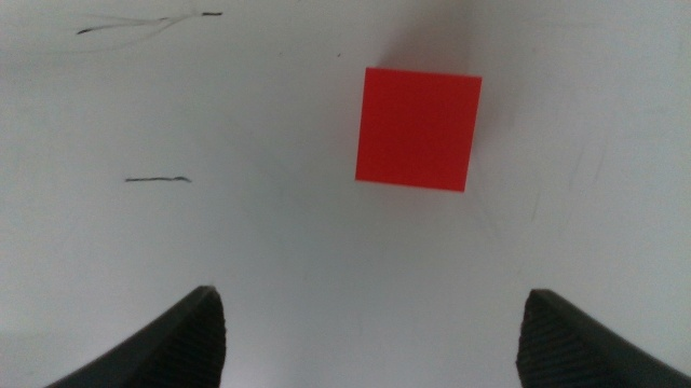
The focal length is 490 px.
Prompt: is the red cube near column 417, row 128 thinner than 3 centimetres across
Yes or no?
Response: no

